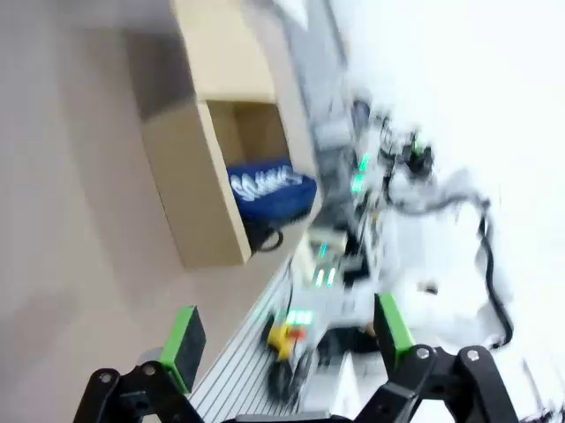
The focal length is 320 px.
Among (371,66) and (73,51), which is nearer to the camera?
(73,51)

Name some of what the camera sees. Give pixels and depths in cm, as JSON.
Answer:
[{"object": "box", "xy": [213, 185], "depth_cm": 32.3}]

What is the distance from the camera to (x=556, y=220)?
3.17 metres

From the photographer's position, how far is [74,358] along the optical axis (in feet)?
0.68

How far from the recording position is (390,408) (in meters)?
0.07

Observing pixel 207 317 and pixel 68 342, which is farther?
pixel 207 317

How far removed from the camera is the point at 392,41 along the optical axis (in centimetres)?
339.5

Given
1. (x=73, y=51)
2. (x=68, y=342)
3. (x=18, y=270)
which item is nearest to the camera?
(x=18, y=270)

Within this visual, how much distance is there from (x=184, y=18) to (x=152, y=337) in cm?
34.6

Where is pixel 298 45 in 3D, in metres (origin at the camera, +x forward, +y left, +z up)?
(3.322, -0.176, 1.971)

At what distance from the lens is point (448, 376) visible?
8.8 cm

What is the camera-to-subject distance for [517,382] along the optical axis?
1.86 m

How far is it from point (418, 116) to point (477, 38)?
4.431 feet

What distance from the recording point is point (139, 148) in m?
0.33

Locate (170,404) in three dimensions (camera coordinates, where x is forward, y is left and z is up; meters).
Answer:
(0.088, 0.037, -0.062)

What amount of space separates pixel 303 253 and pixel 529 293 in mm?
3256

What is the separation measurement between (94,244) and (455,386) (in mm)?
288

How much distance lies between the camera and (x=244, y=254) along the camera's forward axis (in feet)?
1.13
